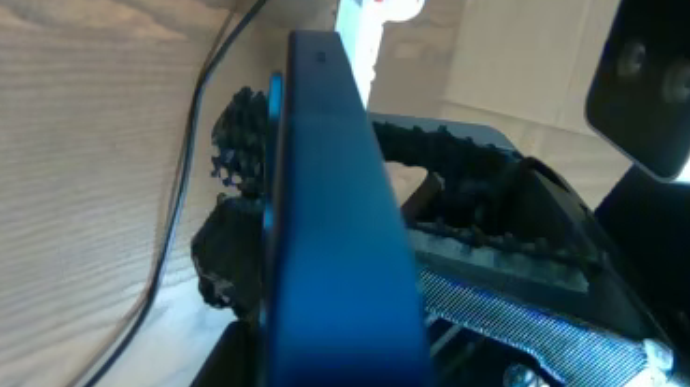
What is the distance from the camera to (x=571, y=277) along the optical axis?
122 millimetres

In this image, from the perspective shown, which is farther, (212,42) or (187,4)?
(212,42)

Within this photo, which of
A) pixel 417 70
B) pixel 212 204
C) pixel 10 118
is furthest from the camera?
pixel 417 70

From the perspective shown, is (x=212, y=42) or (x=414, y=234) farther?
(x=212, y=42)

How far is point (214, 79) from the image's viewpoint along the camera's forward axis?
1.245ft

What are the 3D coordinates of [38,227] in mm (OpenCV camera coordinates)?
(-148, 16, 284)

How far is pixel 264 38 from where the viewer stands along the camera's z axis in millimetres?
420

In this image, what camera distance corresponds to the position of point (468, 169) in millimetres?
167

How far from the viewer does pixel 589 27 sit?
2.719ft

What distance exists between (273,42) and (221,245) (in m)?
0.346

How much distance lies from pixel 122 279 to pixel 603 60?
295mm

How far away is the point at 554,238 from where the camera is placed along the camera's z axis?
0.497ft

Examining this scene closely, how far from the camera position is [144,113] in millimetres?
329

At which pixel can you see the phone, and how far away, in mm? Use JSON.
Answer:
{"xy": [330, 195], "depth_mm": 70}

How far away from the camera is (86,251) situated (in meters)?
0.321

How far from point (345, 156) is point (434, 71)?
809 millimetres

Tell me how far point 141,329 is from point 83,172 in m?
0.133

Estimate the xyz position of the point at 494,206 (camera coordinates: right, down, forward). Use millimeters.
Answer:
(41, 3, 172)
